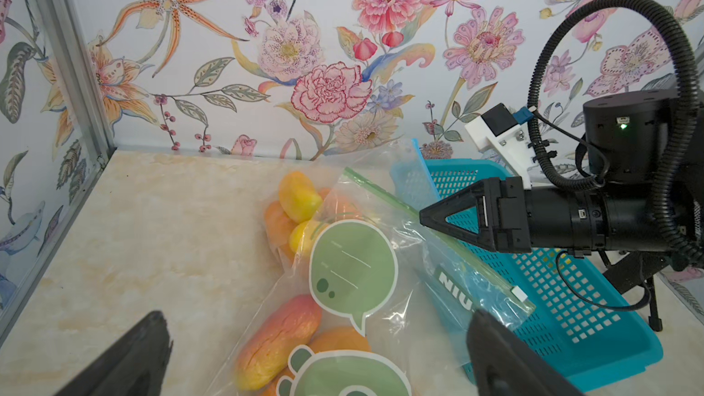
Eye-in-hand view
fingertips → the mango @ (300, 201):
0.339 metres.
